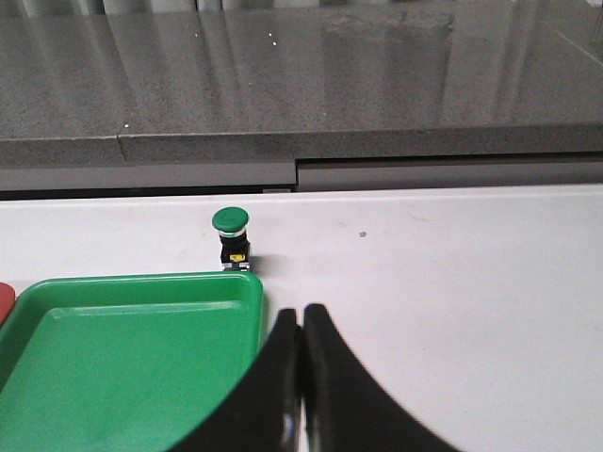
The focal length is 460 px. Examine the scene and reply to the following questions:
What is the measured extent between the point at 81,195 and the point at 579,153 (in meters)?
0.678

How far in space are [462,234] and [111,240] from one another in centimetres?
42.8

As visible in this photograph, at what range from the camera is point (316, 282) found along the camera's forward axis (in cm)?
50.6

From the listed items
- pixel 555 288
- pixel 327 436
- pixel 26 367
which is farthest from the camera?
pixel 555 288

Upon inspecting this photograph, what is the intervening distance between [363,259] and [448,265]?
9.4 cm

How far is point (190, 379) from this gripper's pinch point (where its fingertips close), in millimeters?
341

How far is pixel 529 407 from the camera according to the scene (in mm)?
387

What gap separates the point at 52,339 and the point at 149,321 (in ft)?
0.306

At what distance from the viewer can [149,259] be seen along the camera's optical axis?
21.51 inches

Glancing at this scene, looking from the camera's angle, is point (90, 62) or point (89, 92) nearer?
point (89, 92)

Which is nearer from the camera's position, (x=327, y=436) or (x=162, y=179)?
(x=327, y=436)

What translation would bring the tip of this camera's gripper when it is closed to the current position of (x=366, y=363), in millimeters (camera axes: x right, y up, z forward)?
(59, -104, 309)

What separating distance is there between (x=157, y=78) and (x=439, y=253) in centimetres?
51.2

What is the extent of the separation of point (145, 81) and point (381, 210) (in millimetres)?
425

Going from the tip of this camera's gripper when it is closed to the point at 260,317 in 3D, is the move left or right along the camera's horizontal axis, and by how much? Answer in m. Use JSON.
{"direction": "left", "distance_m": 0.039}

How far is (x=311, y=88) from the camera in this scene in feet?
2.248

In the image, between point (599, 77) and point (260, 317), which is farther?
point (599, 77)

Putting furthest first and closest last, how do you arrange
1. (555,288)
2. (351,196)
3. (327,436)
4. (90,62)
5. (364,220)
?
(90,62), (351,196), (364,220), (555,288), (327,436)

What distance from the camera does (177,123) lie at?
612 mm

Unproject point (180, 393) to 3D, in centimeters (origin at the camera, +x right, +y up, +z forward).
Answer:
(-10.4, -15.6, 41.0)

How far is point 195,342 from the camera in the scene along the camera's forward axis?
45.3 cm

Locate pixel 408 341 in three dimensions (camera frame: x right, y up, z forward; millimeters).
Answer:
(104, -120, 442)

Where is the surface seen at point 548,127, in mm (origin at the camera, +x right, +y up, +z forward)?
(302, 106, 565)

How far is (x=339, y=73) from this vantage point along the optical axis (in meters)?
0.724

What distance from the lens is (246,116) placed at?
62.1 cm

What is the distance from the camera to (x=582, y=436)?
366mm

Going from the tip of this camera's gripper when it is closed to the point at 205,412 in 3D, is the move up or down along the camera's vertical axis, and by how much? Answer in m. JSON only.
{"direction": "down", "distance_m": 0.135}
